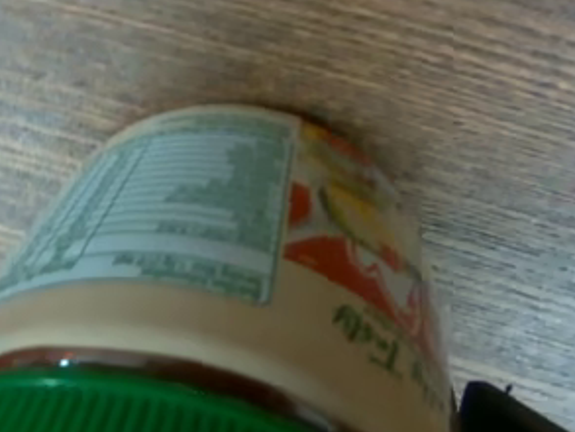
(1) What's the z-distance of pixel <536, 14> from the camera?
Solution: about 4 inches
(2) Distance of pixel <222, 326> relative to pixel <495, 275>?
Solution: about 3 inches
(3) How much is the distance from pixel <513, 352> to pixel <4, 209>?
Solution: about 4 inches
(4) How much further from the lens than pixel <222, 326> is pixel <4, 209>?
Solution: about 2 inches
